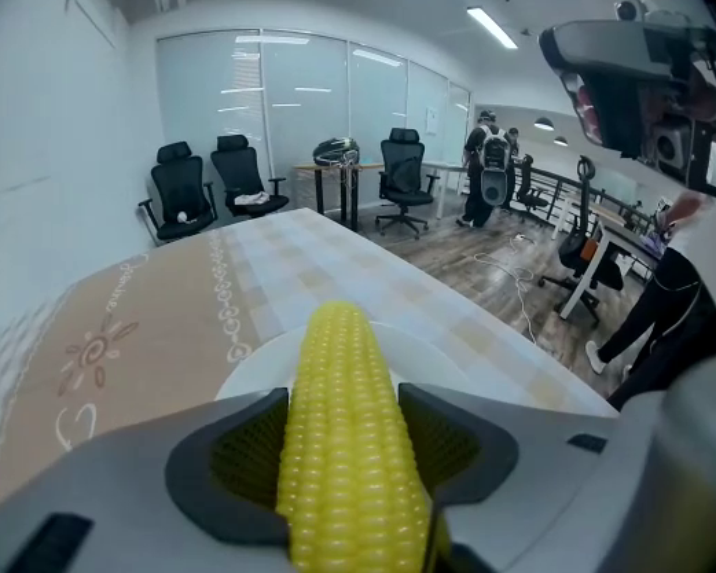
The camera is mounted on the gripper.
What's the camera depth reading for the surface at [395, 166]? Give it in feet. No need to be exact.

7

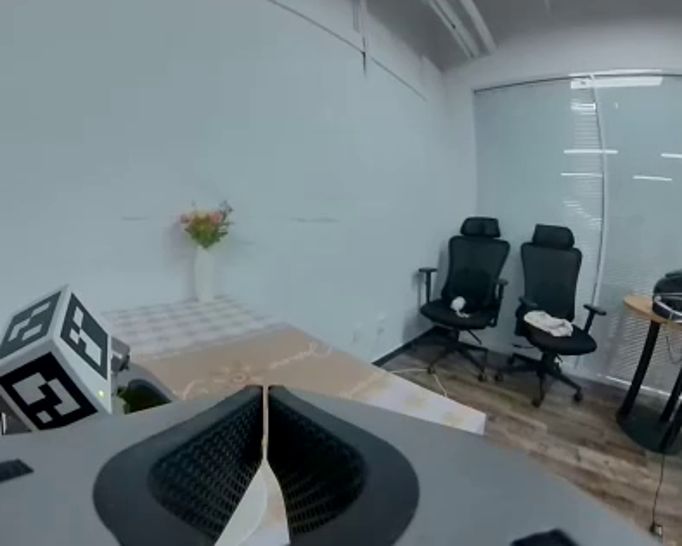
What's the camera depth reading for the surface at [385, 309]? Give it in feet. No need to be exact.

6

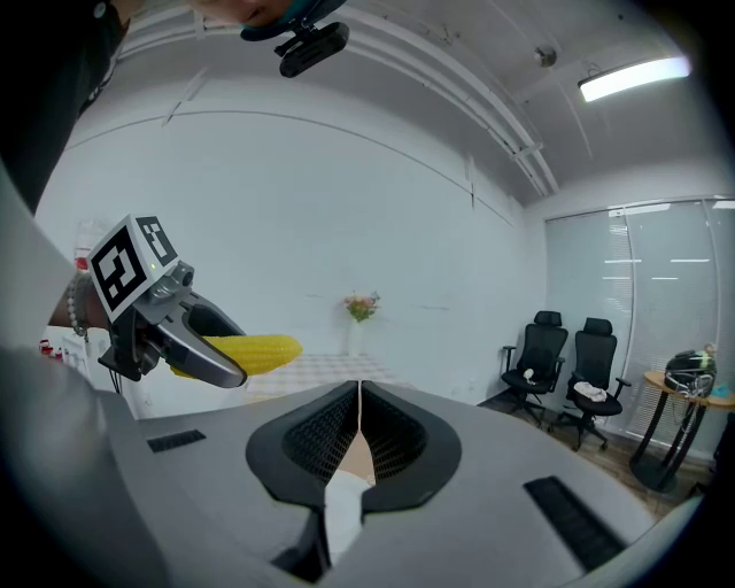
What's the camera depth reading for the surface at [502, 403]? Give it in feet. No need to be exact.

5

